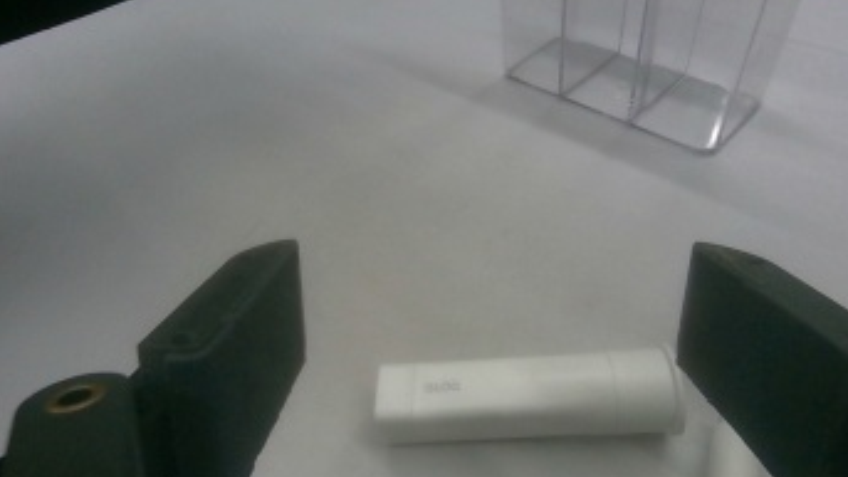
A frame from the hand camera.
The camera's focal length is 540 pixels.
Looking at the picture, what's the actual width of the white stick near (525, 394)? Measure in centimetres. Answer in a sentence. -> The physical width of the white stick near (525, 394) comes out to 2.3 centimetres.
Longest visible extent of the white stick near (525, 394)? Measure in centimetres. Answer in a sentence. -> At full length, the white stick near (525, 394) measures close to 8.7 centimetres.
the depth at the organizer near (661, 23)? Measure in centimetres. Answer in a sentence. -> The distance between the lens and the organizer near (661, 23) is 22.3 centimetres.
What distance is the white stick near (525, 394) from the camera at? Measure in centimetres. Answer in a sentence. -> The depth of the white stick near (525, 394) is 15.4 centimetres.
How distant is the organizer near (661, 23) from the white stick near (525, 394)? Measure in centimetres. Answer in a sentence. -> As the crow flies, the white stick near (525, 394) to the organizer near (661, 23) is 16.5 centimetres.
